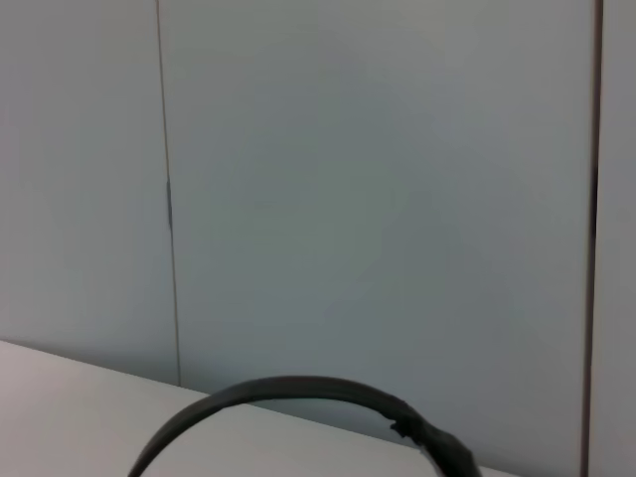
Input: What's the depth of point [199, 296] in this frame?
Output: Roughly 23.8 inches from the viewpoint.
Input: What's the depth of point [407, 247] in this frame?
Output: 19.0 inches from the camera.
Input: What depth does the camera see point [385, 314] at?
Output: Its depth is about 19.8 inches.
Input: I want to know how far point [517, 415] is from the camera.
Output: Somewhere near 18.0 inches.
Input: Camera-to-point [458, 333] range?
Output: 18.6 inches.
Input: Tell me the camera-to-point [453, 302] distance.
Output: Its depth is about 18.6 inches.
